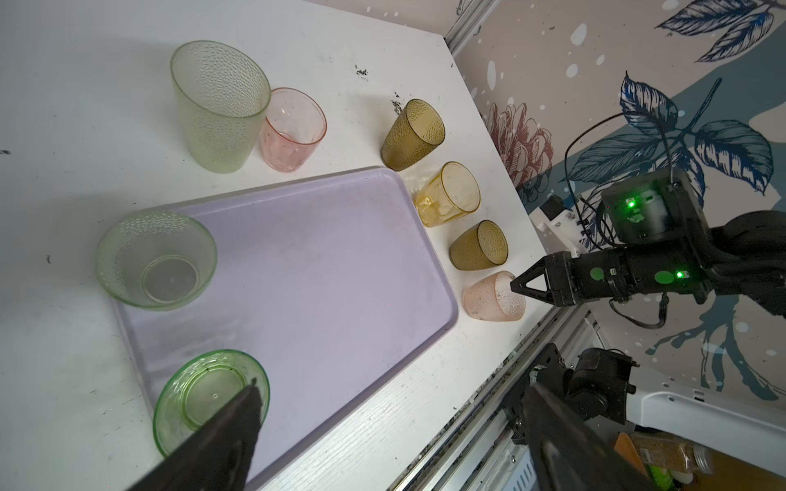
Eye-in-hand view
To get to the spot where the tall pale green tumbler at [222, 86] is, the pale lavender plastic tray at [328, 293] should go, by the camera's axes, 10cm to the left, 22cm up and 7cm back.
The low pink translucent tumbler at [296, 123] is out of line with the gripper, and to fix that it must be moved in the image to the right.
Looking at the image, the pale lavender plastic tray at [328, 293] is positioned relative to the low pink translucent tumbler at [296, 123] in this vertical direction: down.
